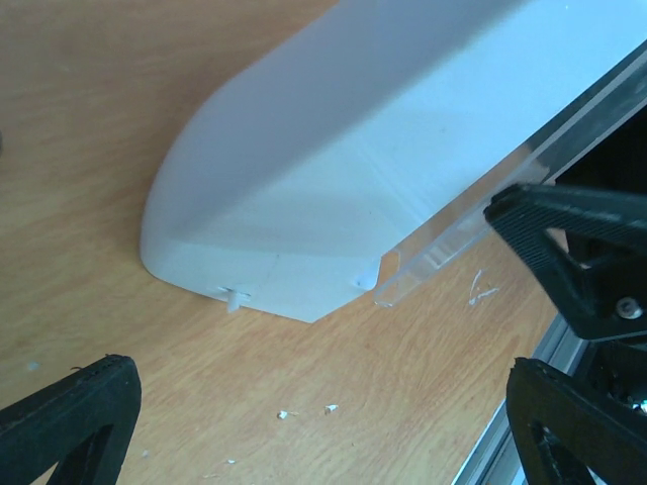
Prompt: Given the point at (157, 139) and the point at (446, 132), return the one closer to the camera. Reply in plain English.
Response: Going with the point at (446, 132).

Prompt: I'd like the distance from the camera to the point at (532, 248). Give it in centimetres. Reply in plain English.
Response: I'd say 12.2 cm.

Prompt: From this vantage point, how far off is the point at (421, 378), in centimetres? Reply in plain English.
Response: 26.9 cm, roughly.

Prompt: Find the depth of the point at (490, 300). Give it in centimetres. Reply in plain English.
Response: The camera is 33.2 cm from the point at (490, 300).

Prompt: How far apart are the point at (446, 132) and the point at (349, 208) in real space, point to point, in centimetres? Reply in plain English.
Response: About 4.1 cm, straight-line.

